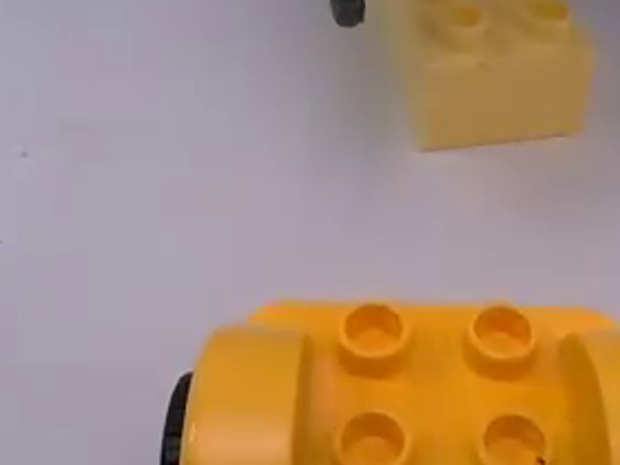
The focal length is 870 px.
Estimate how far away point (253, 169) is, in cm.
16.3
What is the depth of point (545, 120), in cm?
17.0
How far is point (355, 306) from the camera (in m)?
0.108
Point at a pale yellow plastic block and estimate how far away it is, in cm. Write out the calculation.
Location: (486, 89)
Opposite edges: (393, 58), (589, 40)
Span in pixels = √((589 − 393)² + (58 − 40)²) = 197 px
Real span ≈ 3.7 cm
Distance from the camera = focal length × real span / span in pixels = 870 × 3.7 / 197 = 16.3 cm
